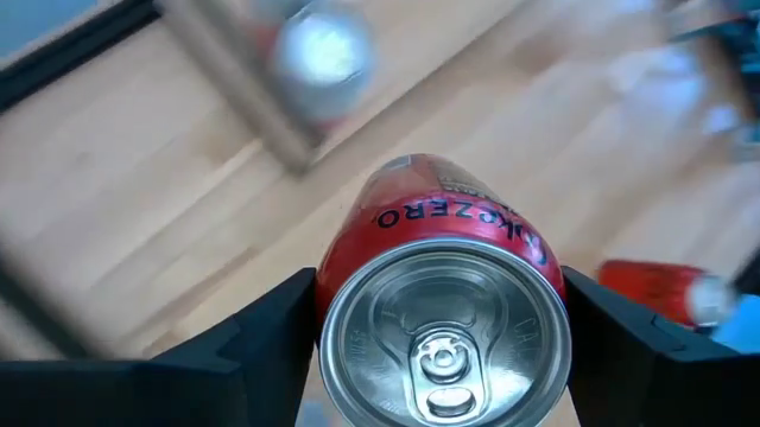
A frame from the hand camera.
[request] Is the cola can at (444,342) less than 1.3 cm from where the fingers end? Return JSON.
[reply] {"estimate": false}
